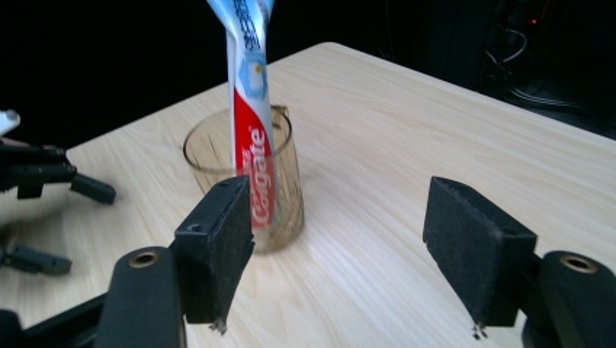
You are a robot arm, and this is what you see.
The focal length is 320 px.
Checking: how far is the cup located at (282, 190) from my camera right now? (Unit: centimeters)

approximately 23.0cm

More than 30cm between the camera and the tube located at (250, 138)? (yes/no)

no

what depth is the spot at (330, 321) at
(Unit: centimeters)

approximately 22.1cm

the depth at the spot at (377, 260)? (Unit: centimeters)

approximately 25.1cm

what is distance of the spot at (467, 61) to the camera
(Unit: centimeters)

approximately 117.1cm

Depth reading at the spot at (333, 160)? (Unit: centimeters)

approximately 34.2cm

